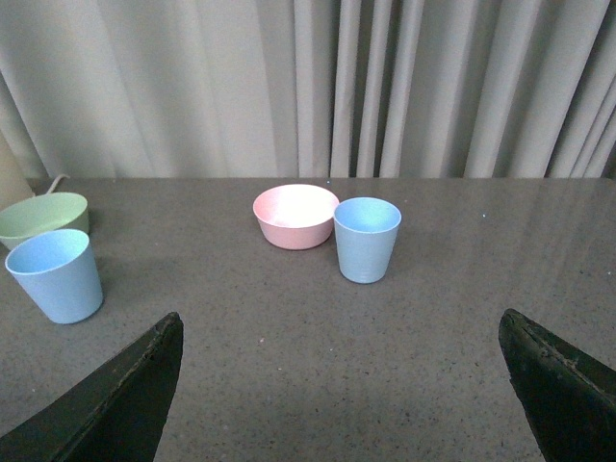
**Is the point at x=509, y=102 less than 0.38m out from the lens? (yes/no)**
No

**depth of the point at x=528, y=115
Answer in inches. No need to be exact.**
About 26in

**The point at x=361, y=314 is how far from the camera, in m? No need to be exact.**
About 0.42m

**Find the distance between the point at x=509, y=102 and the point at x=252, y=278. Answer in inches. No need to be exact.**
About 20in

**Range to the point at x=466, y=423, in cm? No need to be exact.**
About 31cm

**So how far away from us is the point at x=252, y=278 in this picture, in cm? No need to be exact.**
About 47cm

